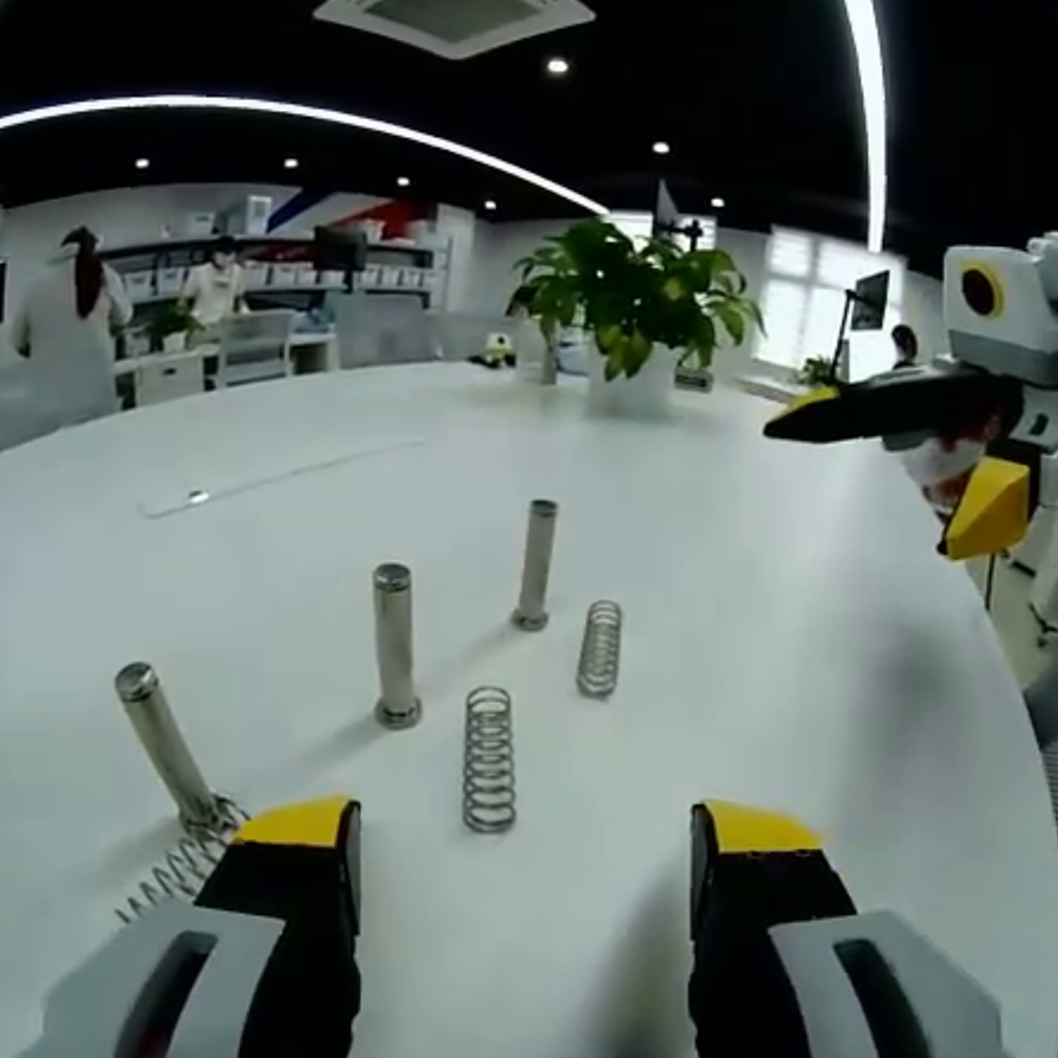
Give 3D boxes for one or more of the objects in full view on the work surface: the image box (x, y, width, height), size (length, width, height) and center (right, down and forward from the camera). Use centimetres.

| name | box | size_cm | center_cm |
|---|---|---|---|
| silver metal pin | [114, 662, 109, 168] | [1.3, 0.9, 5.8] | [-9.4, 5.9, 9.8] |

